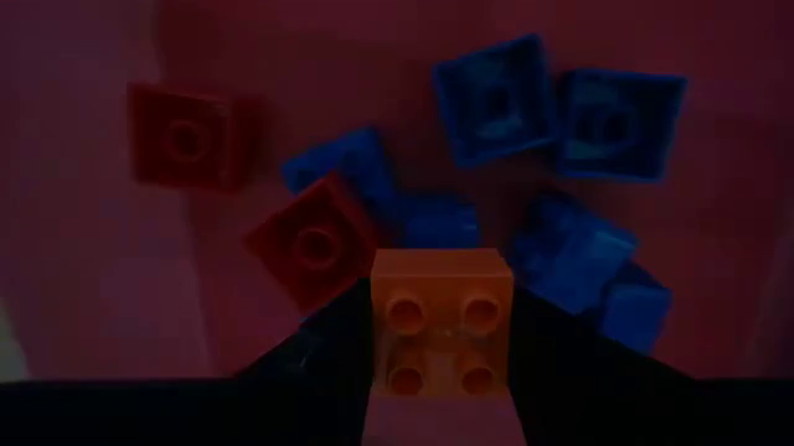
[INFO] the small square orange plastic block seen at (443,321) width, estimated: 3.1 cm
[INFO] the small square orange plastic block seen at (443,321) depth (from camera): 9.0 cm
